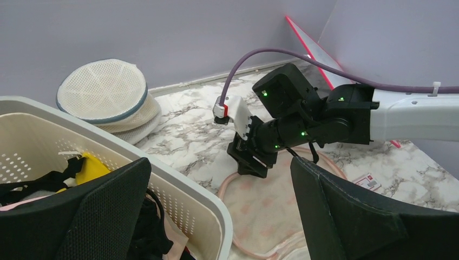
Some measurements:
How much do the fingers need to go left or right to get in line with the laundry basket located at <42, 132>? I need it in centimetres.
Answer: 27.4 centimetres left
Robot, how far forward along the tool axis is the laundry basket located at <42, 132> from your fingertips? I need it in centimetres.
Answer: about 14.3 centimetres
